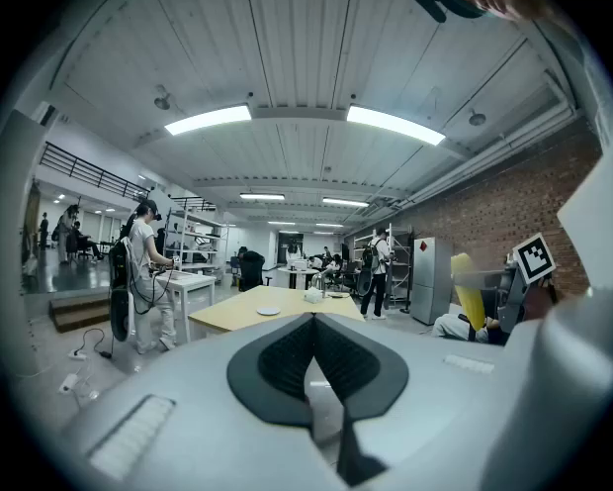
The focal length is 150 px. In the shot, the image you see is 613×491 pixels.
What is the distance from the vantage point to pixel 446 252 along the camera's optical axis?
200.6 centimetres

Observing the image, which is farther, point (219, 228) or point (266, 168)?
point (219, 228)

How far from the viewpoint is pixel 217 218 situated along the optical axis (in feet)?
14.987

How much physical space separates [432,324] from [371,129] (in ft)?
10.700

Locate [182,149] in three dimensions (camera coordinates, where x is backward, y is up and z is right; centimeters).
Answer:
(-199.7, 175.7, -231.6)

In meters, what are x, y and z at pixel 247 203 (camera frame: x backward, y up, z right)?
(-4.788, 1.433, -2.014)

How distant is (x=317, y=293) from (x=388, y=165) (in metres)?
2.723

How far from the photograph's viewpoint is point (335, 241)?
573.9cm

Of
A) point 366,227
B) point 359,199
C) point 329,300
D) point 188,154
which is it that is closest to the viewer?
point 329,300

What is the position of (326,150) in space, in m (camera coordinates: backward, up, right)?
(-2.234, 1.594, 0.337)

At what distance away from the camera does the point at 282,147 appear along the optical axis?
2189 millimetres

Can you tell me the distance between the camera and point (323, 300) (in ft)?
4.095

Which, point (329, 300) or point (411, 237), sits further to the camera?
point (411, 237)

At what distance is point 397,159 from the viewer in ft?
7.189

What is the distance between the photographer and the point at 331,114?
136.6 centimetres

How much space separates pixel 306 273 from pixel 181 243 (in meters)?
2.772

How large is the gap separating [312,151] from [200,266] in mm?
3692

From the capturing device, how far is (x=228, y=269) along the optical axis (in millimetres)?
5402

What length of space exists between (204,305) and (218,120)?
3.022m

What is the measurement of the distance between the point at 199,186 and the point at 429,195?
5539 millimetres

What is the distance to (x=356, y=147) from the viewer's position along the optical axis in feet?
6.752

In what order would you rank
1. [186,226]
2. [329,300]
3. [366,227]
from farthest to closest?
1. [366,227]
2. [186,226]
3. [329,300]

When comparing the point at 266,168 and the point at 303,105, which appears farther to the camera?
the point at 266,168
